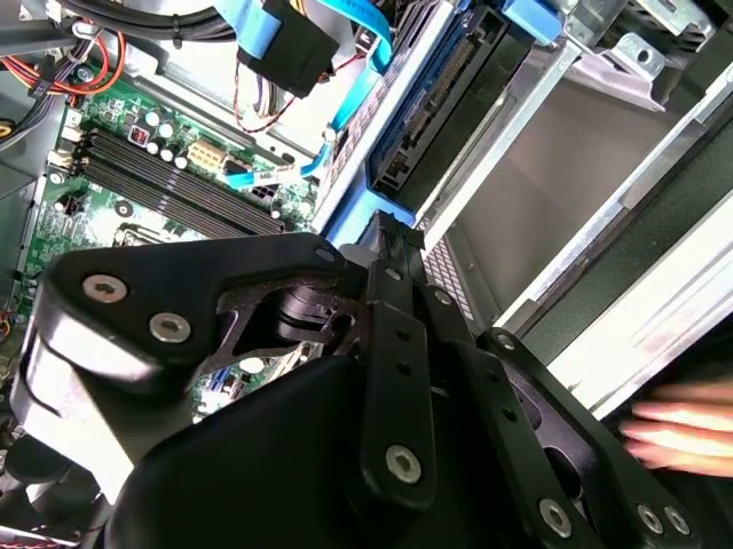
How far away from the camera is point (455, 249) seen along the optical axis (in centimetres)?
28.3

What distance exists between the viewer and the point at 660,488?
0.090 metres

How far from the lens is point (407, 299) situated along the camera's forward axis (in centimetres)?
11.3

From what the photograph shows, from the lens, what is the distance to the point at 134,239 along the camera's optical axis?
1.043 ft

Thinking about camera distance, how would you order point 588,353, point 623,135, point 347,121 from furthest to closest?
1. point 588,353
2. point 347,121
3. point 623,135

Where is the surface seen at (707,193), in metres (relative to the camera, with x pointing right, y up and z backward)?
(0.108, 0.025, -0.142)

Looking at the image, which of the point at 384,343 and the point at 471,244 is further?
the point at 471,244

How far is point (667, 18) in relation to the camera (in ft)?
0.399

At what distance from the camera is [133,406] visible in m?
0.068

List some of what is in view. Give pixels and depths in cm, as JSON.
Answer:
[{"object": "disk", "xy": [441, 109], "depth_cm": 14.8}, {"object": "person", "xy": [687, 435], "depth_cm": 37.1}]

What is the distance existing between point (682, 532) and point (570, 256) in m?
0.096

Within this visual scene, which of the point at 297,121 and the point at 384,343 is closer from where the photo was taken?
the point at 384,343

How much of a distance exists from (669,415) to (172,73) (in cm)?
45.3

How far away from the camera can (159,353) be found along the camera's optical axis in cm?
6.5

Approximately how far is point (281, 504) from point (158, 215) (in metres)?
0.293

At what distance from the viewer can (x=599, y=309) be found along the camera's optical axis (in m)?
0.164

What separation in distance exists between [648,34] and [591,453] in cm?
12.0

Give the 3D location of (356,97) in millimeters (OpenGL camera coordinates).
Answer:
(-4, 83, -215)
